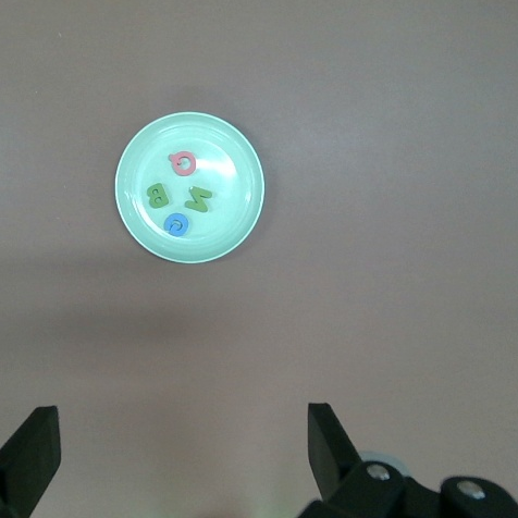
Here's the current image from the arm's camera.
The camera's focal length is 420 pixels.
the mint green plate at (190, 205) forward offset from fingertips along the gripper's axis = 16.9 inches
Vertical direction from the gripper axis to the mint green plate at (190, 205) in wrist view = up
